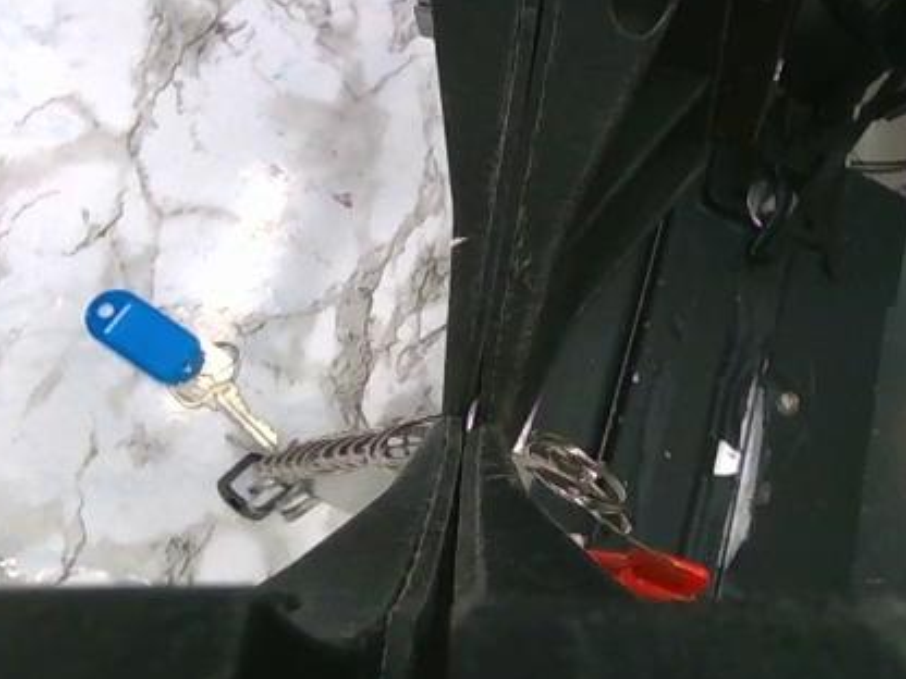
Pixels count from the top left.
### What's the minimum gripper opening that fits around the blue key at pixel x=136, y=329? Use centimeters. Answer in a sentence.
My estimate is 2.1 cm.

### Please estimate the real-world length of the blue key at pixel x=136, y=329, taking its longest visible dimension. Use centimeters. Answer in a sentence.
I'd put the blue key at pixel x=136, y=329 at 5.0 cm.

### please estimate depth for the blue key at pixel x=136, y=329
Use centimeters. Tell me briefly.
Roughly 32.6 cm.

